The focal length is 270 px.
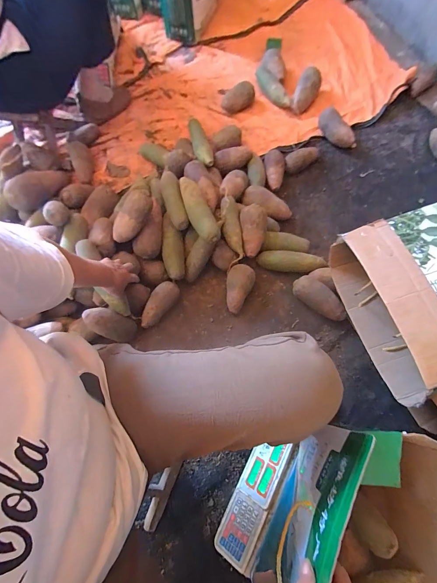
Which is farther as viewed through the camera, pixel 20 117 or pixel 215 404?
pixel 20 117

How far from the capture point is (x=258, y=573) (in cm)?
45.9

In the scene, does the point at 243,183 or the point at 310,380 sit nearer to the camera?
the point at 310,380

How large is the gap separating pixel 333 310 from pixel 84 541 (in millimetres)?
673

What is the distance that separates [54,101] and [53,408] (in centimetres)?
92.9

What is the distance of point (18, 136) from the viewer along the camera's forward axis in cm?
104.9

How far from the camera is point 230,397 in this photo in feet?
0.88

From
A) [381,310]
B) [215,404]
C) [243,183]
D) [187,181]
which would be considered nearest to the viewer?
[215,404]

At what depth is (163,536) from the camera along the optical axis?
56.3cm

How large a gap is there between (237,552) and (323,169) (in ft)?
3.62

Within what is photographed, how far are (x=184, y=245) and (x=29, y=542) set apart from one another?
2.283ft

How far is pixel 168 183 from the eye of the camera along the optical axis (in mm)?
832

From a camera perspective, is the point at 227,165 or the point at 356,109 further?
the point at 356,109

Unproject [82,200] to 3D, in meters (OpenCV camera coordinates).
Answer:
(-0.408, -0.256, 0.913)

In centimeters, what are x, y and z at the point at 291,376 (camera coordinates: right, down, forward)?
(7.3, 8.7, 25.1)

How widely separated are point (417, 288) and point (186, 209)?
0.56 m

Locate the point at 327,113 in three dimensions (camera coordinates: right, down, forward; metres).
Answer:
(0.365, -0.558, 0.976)

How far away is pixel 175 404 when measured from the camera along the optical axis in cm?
29.9

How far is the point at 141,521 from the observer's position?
22.51 inches

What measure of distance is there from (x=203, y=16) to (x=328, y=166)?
77.9cm

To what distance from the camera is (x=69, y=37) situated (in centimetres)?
86.7

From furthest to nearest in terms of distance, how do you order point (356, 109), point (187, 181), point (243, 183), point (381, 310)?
point (356, 109)
point (243, 183)
point (187, 181)
point (381, 310)

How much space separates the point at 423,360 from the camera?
42.9cm
